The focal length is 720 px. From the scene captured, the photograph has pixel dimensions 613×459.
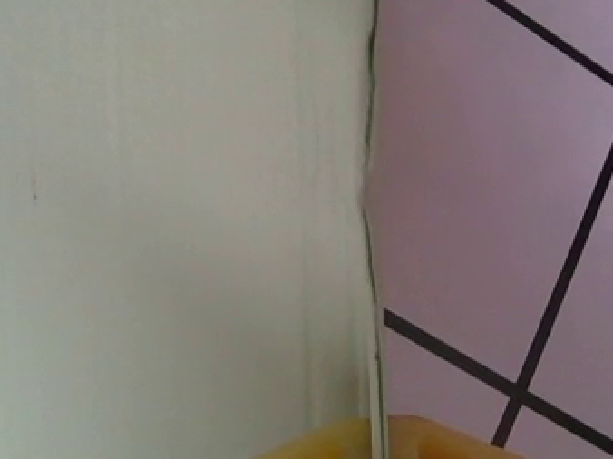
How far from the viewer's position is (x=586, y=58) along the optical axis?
21.2cm

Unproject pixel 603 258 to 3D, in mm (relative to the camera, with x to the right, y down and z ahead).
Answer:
(86, 8, 202)

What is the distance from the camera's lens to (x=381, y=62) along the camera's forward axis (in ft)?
0.641

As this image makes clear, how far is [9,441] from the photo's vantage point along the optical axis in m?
0.153

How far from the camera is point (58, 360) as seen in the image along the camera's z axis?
0.154 metres

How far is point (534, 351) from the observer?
19.2 cm

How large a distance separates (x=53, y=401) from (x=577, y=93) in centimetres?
16.4

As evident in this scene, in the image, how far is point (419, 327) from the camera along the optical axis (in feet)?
0.607

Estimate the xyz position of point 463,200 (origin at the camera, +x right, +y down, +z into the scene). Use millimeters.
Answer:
(43, -8, 195)

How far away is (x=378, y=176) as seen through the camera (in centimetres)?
18.9

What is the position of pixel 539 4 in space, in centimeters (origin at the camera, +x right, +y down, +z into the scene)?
(7.1, -6.9, 21.2)

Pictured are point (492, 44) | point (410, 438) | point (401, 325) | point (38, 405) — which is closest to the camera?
point (410, 438)

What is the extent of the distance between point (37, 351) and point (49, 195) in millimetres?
32

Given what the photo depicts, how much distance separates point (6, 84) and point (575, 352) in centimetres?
15.8

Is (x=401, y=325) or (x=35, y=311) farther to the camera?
(x=401, y=325)

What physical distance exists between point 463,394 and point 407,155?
65mm

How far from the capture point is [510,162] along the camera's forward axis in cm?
20.0

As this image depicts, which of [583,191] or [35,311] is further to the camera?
[583,191]

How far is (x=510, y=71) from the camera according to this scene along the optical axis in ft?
0.672

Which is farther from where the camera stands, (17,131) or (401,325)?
(401,325)

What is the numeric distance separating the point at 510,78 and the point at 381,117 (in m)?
0.043

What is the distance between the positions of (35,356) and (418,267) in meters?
0.093

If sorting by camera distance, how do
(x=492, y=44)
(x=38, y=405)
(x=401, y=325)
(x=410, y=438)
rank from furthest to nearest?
(x=492, y=44) > (x=401, y=325) > (x=38, y=405) > (x=410, y=438)
